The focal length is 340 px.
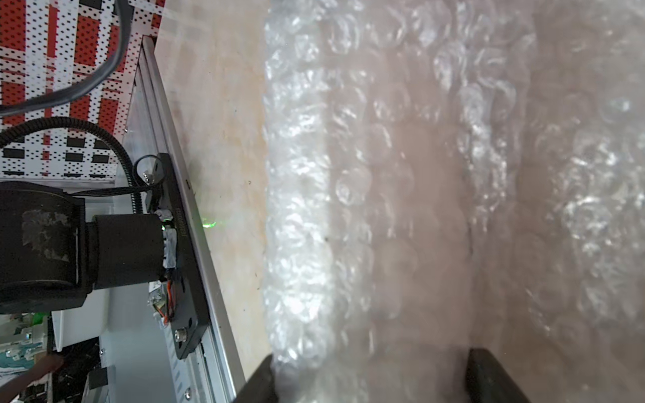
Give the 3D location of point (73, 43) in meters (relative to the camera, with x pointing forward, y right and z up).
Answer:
(0.503, -0.330, 0.200)

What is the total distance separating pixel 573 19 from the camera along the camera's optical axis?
0.086 meters

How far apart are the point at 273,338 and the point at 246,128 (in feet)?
0.609

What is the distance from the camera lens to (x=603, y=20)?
0.081m

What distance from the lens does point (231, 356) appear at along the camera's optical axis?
0.266 m

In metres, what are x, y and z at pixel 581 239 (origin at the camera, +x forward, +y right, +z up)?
(0.086, 0.074, -0.010)

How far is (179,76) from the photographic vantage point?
1.273ft

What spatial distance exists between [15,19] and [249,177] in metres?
0.429

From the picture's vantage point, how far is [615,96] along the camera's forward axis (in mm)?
79

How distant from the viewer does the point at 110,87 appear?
55.9cm

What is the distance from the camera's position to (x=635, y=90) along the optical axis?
76 mm

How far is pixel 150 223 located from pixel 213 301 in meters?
0.112

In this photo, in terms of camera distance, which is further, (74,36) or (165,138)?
(74,36)

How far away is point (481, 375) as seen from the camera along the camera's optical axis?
80 mm

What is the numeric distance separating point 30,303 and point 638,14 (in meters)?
0.378

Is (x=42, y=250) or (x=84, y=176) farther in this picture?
(x=84, y=176)

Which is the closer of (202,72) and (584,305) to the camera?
(584,305)
